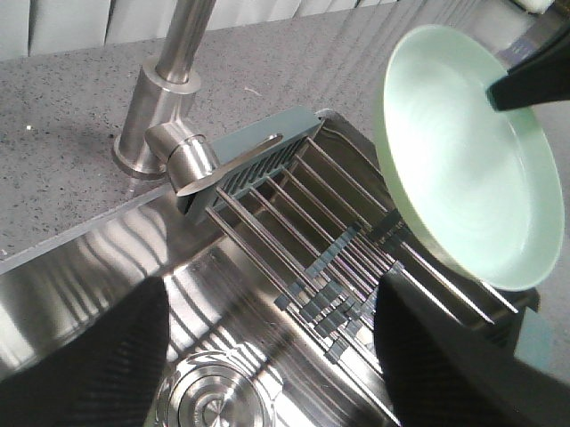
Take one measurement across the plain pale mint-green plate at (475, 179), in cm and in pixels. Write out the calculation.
Real span: about 18.9 cm
Edges: (404, 37), (529, 287)
Apparent span = sqrt((529 - 404)^2 + (287 - 37)^2) = 280 px
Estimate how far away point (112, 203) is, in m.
0.343
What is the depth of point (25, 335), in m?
0.342
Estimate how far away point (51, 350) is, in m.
0.337
